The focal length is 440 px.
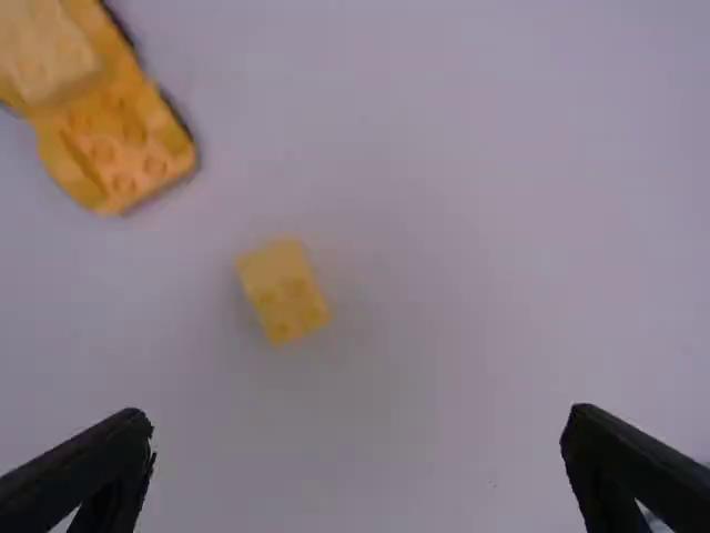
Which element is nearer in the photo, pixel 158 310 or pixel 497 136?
pixel 158 310

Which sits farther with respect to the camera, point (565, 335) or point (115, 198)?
point (565, 335)

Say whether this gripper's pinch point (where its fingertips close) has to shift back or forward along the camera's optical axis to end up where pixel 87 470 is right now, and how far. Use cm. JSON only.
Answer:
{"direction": "back", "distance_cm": 2.1}

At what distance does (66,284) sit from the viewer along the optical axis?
0.210 meters

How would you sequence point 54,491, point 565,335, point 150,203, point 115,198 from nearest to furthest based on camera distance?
1. point 54,491
2. point 115,198
3. point 150,203
4. point 565,335

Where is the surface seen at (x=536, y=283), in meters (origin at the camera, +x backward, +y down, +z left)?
(-0.259, 0.007, -0.107)

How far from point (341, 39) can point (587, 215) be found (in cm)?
17.5

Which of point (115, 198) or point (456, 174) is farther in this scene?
point (456, 174)

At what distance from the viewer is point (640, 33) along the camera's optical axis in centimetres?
25.8

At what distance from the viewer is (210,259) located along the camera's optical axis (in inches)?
8.75

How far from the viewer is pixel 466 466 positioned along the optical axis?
261mm

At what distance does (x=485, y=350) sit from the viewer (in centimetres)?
25.6

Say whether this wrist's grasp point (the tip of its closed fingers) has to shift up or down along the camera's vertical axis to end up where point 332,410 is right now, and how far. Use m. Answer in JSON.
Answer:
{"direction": "down", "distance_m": 0.042}

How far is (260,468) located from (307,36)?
230 millimetres

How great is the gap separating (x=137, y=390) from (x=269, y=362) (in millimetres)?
68

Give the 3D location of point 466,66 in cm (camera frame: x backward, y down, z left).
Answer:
(-23.9, -11.4, -6.1)

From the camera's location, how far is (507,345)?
0.259 metres

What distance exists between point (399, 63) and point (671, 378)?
264 millimetres

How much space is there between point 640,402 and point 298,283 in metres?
0.238

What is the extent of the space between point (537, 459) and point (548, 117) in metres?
0.208

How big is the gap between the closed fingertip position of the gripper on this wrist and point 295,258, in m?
0.130

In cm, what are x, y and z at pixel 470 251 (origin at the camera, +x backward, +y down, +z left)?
(-24.9, -1.2, -6.5)

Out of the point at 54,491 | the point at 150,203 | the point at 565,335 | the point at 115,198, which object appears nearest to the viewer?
the point at 54,491

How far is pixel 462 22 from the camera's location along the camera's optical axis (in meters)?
0.236

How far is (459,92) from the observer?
9.43 inches

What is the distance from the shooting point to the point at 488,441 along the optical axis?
262mm

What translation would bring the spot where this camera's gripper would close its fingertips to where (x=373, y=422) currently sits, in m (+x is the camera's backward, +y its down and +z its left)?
(-0.152, 0.051, -0.009)
